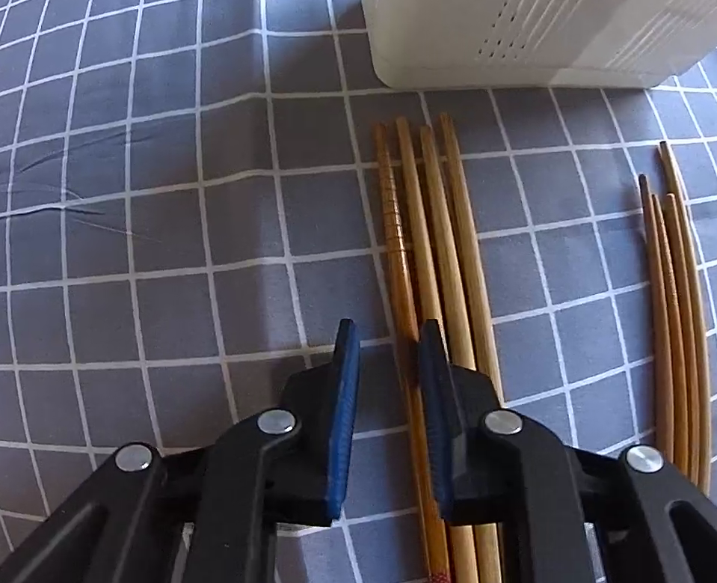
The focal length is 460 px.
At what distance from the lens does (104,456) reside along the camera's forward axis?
0.13 m

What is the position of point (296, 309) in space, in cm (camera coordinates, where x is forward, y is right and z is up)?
(13.7, -1.8, -0.6)

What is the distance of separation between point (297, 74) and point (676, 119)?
16.4 cm

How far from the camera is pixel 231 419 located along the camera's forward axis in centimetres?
13.1

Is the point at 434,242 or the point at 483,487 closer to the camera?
the point at 483,487

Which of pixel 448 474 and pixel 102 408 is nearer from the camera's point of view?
pixel 448 474

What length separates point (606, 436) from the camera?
0.14m

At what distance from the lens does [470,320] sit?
140 millimetres

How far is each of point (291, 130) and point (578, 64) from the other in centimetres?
10.4

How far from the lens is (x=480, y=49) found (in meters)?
0.12

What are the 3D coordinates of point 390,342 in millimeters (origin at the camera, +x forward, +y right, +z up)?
(138, 10, -15)

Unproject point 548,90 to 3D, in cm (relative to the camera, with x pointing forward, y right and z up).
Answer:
(15.3, 7.3, 7.5)

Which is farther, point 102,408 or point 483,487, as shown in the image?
point 102,408

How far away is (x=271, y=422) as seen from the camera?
80 mm

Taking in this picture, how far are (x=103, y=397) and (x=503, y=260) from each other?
13.6 cm

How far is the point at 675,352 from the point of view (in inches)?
5.59

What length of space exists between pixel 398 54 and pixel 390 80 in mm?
17

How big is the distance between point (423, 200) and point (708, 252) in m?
0.13

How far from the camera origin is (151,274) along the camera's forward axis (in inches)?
5.29

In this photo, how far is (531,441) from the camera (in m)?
0.07

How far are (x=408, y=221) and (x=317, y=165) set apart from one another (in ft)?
0.11
